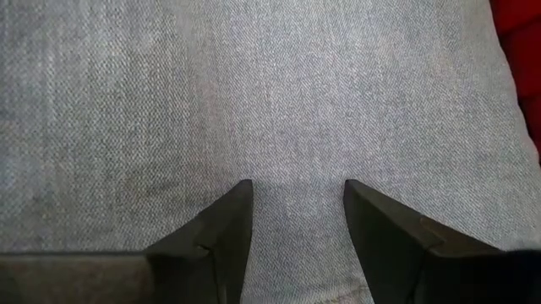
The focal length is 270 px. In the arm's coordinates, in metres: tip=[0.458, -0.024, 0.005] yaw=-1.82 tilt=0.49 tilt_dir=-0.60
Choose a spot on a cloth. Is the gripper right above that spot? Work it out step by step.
Cloth: pixel (517, 13)
Where the gripper would land: (295, 199)
Error right in the image ~ 0.112 m
Error up in the image ~ 0.089 m
Image right, in the arm's axes = (cos(yaw), sin(yaw)) = (cos(-1.82), sin(-1.82)) = (-0.247, -0.969)
Image up, in the arm's axes = (-sin(yaw), cos(yaw)) = (0.969, -0.247)
Move = error right * image right + error up * image up = 0.112 * (-0.247, -0.969) + 0.089 * (0.969, -0.247) = (0.059, -0.131) m
Goal = tip + move = (0.458, -0.024) + (0.059, -0.131) = (0.517, -0.155) m
Length of the move = sqrt(0.059**2 + (-0.131)**2) = 0.144 m
Lined up (within 0.02 m)? 0.144 >= 0.02, so no
